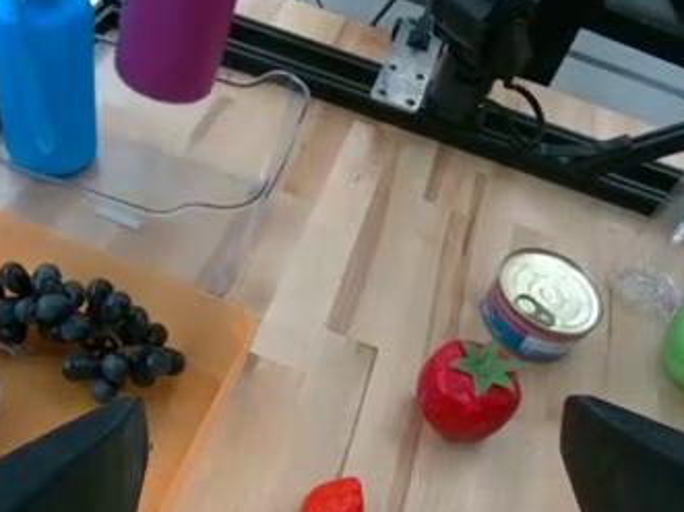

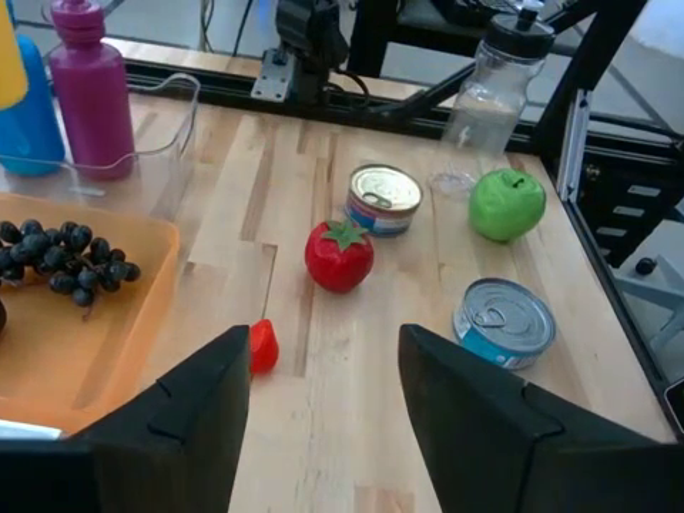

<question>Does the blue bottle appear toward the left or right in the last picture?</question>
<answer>Left</answer>
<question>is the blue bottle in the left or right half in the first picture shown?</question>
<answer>Left</answer>
